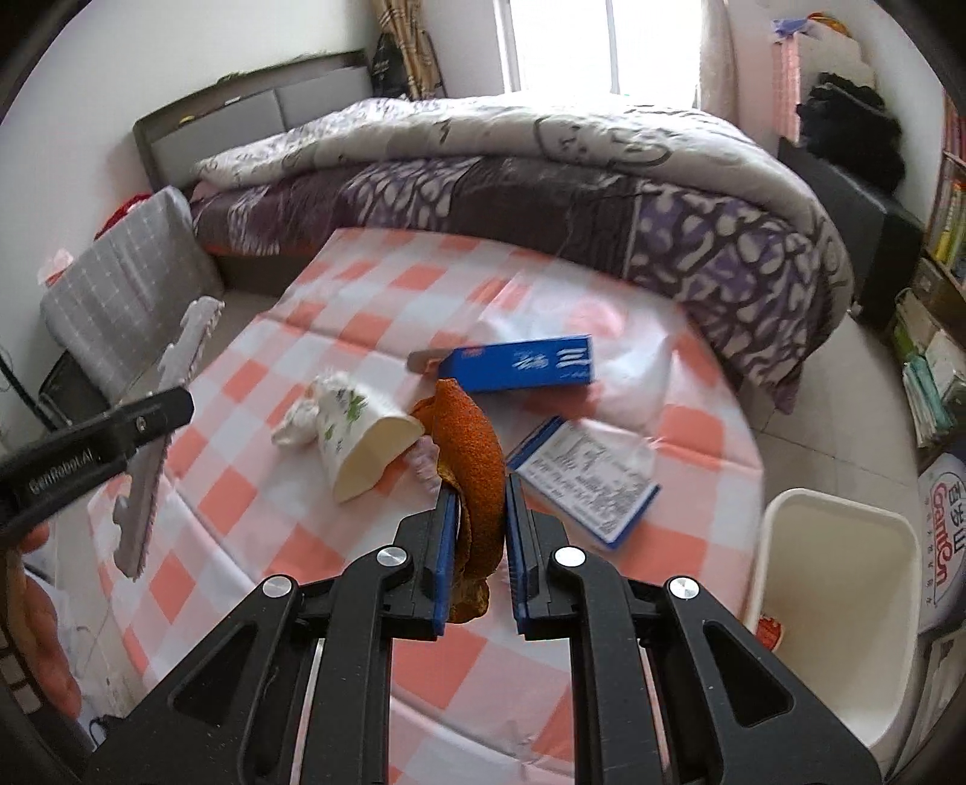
- Towing the orange peel at [471, 441] and the crumpled tissue at [296, 422] away from the lens together, is the crumpled tissue at [296, 422] the trailing one?
- no
- Sweeping your gaze from the left side of the picture, which of the crumpled tissue at [296, 422] or the orange peel at [471, 441] would you notice earlier?
- the crumpled tissue
